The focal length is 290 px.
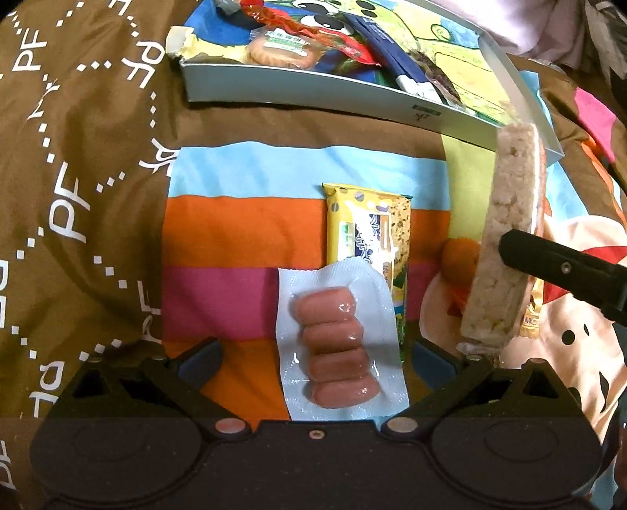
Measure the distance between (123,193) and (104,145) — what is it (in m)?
0.030

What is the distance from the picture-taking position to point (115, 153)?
125mm

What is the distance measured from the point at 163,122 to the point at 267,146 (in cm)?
7.3

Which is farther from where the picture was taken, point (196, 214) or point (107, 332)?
point (196, 214)

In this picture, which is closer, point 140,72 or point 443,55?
point 140,72

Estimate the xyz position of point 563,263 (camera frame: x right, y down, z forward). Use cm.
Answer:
(10.7, -0.3, 9.4)

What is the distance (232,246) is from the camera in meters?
0.155

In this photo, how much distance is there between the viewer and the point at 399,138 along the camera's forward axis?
197 millimetres

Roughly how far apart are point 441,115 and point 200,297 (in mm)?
204

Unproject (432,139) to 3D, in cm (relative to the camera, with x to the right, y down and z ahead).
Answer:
(9.1, -10.4, 20.4)

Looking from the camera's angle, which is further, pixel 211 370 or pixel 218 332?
pixel 218 332

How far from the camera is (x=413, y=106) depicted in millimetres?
176

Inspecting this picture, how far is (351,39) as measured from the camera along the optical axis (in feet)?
0.692

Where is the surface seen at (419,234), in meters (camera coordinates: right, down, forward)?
(0.072, -0.025, 0.197)

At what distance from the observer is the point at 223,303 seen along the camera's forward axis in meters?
0.151

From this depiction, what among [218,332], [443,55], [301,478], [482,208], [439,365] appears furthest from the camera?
[443,55]

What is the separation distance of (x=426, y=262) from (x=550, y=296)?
150 millimetres

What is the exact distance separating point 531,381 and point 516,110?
34.5 centimetres

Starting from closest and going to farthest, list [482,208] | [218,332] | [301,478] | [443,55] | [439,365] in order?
[301,478] → [439,365] → [218,332] → [482,208] → [443,55]

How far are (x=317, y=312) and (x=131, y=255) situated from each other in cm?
10.1

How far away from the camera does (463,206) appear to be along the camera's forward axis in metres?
0.208

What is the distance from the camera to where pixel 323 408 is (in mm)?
148

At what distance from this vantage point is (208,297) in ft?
0.490
